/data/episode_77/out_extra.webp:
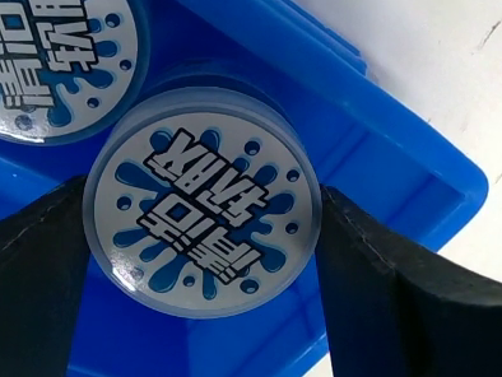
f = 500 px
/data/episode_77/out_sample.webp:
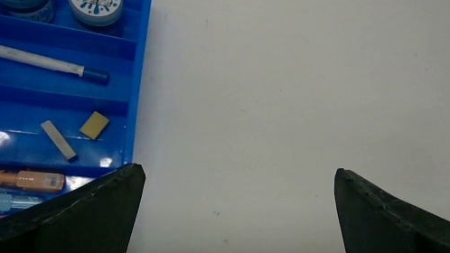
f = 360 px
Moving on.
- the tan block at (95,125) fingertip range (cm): 35.8
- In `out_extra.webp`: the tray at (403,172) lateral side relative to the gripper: right
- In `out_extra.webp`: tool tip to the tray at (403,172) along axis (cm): 3.2
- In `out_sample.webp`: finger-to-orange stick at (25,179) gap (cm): 36.6
